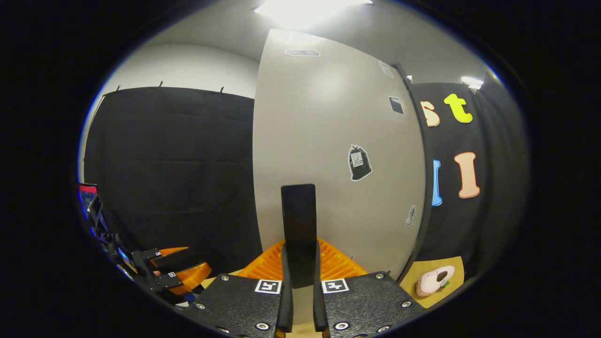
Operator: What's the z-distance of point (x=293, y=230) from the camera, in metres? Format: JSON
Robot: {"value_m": 0.127}
